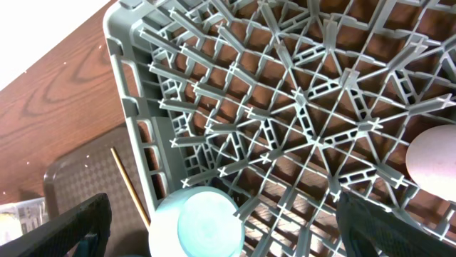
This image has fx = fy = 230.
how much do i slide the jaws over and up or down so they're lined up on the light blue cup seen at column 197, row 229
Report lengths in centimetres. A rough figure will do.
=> The planar move that aligns the end effector with the light blue cup seen at column 197, row 229 is 3 cm left and 14 cm down.
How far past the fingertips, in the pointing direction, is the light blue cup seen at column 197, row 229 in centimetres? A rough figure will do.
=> The forward distance from the fingertips along the approach axis to the light blue cup seen at column 197, row 229 is 11 cm.
